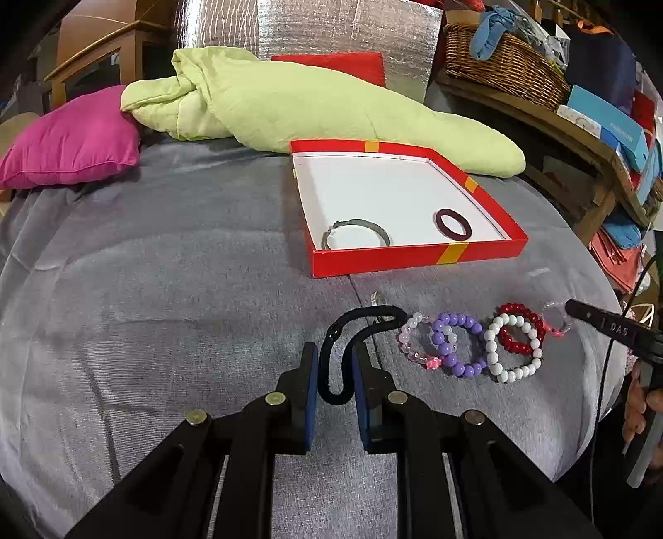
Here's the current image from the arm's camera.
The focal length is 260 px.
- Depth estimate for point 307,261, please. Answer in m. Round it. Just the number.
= 0.23
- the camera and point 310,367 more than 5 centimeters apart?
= yes
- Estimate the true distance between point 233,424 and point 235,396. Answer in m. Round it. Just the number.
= 0.08
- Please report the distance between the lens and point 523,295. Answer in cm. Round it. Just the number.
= 22
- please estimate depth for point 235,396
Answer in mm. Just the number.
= 140
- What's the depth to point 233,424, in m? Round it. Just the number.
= 0.07
